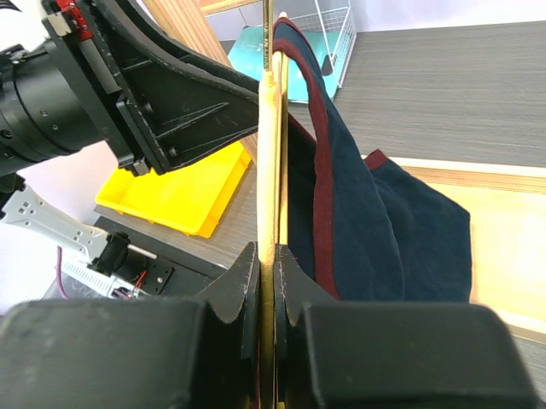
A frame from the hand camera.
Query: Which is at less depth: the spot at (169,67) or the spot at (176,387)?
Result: The spot at (176,387)
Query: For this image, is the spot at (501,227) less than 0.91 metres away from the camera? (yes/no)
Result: Yes
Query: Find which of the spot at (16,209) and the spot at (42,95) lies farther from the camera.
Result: The spot at (16,209)
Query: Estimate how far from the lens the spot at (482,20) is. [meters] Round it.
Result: 0.73 metres
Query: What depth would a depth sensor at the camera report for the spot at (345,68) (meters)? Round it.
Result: 0.82 metres
